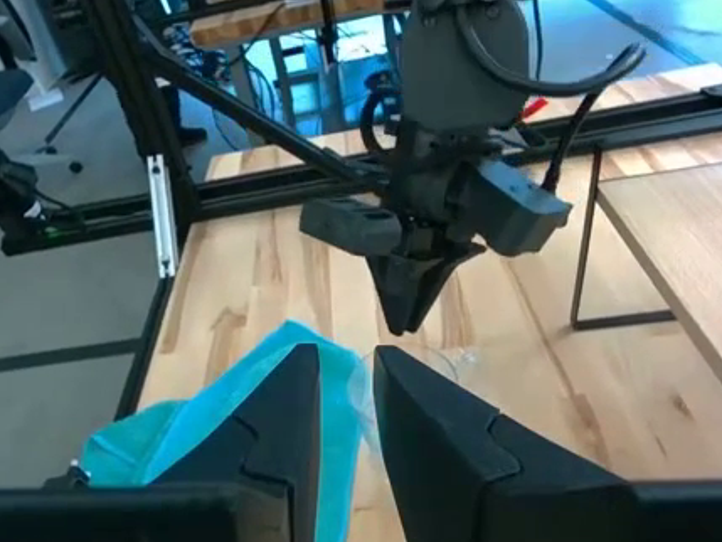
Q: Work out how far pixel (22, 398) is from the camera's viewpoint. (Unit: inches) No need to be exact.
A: 69
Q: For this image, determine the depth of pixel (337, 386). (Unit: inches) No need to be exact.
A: 19
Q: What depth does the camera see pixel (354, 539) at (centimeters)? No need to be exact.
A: 38
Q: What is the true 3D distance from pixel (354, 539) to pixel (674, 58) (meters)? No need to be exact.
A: 3.14
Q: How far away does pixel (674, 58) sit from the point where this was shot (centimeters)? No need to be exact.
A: 283
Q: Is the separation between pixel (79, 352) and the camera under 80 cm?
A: No
